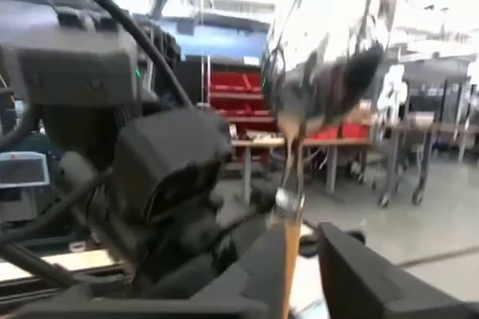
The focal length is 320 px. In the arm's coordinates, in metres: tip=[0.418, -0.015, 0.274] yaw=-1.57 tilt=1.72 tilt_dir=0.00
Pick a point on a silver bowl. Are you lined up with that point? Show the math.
Silver bowl: pixel (319, 59)
Spot straight below the gripper: (299, 235)
Error right in the picture ≈ 0.004 m
Error up in the picture ≈ -0.007 m (as if seen from straight overhead; perspective puts the point's pixel above the landing spot)
Picture right, in the arm's axes = (cos(yaw), sin(yaw)) = (cos(-1.57), sin(-1.57)) = (0.001, -1.000)
Picture up, in the arm's axes = (-sin(yaw), cos(yaw)) = (1.000, 0.001)
Move = error right × picture right + error up × picture up = 0.004 × (0.001, -1.000) + (-0.007) × (1.000, 0.001) = (-0.007, -0.004) m
Goal = tip + move = (0.418, -0.015) + (-0.007, -0.004) = (0.411, -0.019) m
Distance to move = √((-0.007)² + (-0.004)²) = 0.008 m
Lined up (within 0.02 m)? 0.008 < 0.02, so yes
